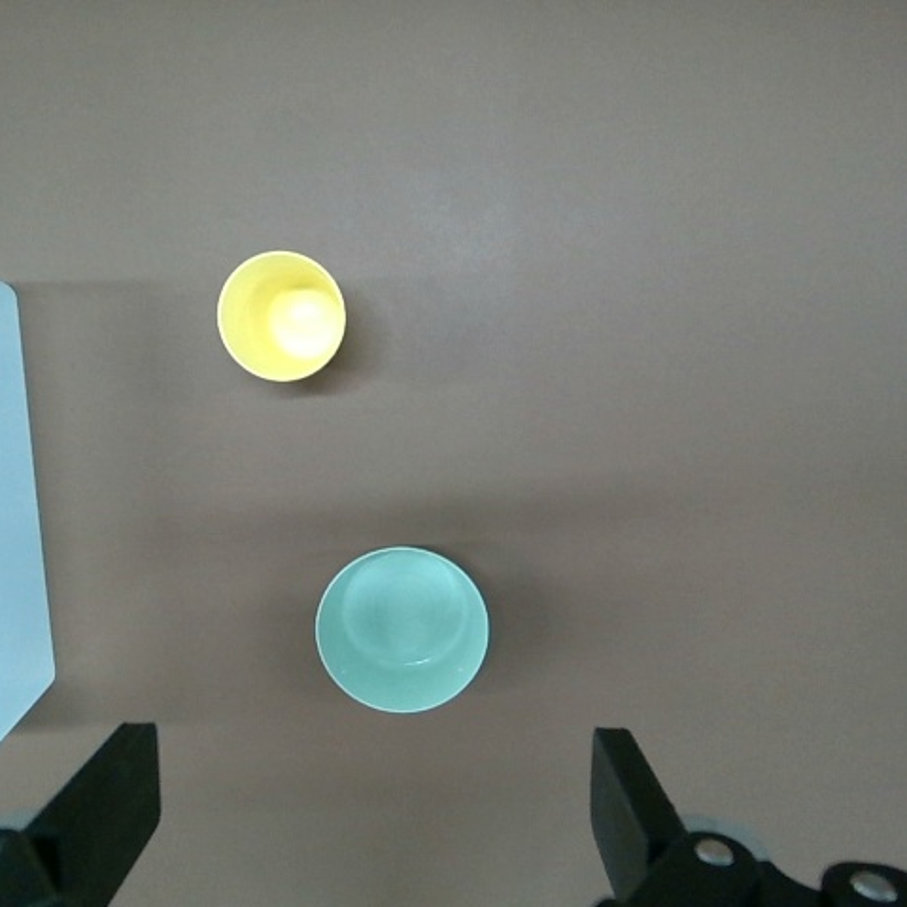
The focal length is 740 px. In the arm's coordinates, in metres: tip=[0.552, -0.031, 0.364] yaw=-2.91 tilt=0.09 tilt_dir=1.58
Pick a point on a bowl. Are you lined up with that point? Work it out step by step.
Bowl: pixel (401, 624)
Going straight down, the gripper lands at: (421, 459)
Gap right in the image ≈ -0.017 m
Gap up in the image ≈ -0.123 m
Image right, in the arm's axes = (cos(yaw), sin(yaw)) = (cos(-2.91), sin(-2.91)) = (-0.973, -0.230)
Image up, in the arm's axes = (-sin(yaw), cos(yaw)) = (0.230, -0.973)
Move = gap right × image right + gap up × image up = -0.017 × (-0.973, -0.230) + (-0.123) × (0.230, -0.973) = (-0.012, 0.124) m
Target = tip + move = (0.552, -0.031) + (-0.012, 0.124) = (0.540, 0.093) m
Distance to move = √((-0.012)² + 0.124²) = 0.125 m
Lined up (within 0.02 m)? 0.125 ≥ 0.02, so no
